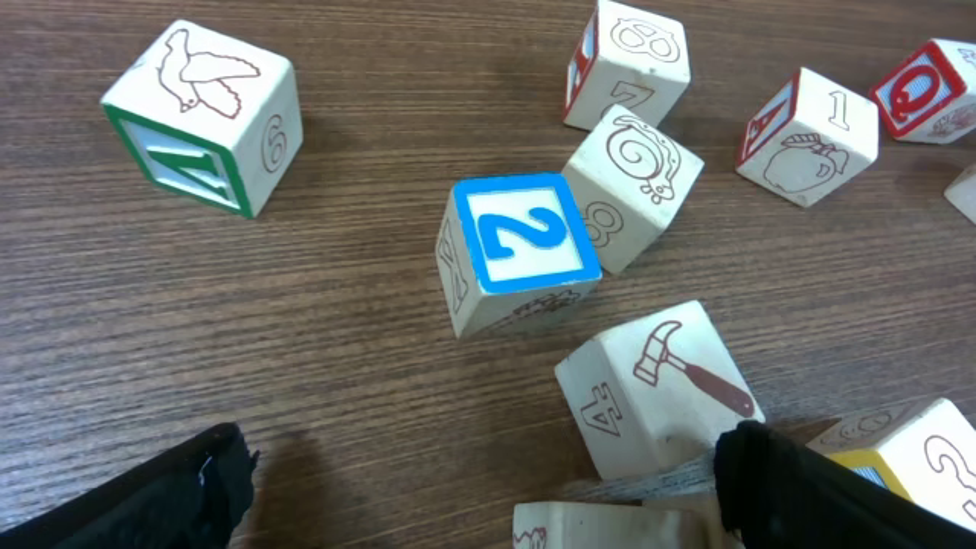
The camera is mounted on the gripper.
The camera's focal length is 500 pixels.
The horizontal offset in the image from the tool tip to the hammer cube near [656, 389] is 0.036 meters to the right.
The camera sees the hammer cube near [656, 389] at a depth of 0.104 meters.
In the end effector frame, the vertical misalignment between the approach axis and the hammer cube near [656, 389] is 0.005 meters up.
